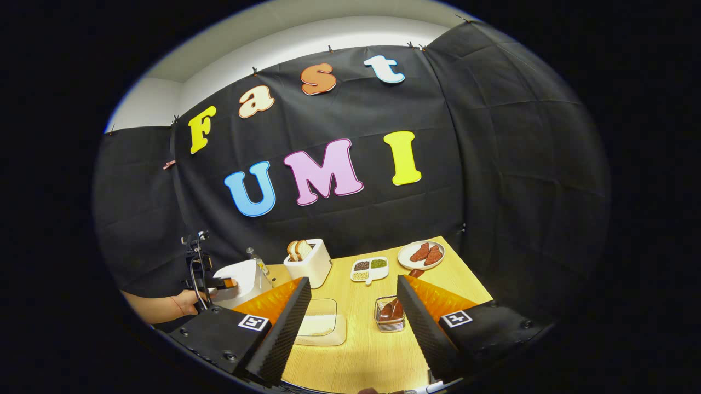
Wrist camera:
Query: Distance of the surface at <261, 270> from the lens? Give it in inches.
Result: about 23.5 in
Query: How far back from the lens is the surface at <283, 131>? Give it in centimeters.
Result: about 80.2 cm
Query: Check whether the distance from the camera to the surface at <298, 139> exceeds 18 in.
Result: yes
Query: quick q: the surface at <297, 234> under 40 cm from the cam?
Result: no
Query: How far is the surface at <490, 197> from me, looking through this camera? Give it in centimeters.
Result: about 68.9 cm
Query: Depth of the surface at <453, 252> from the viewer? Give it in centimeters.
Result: about 60.5 cm
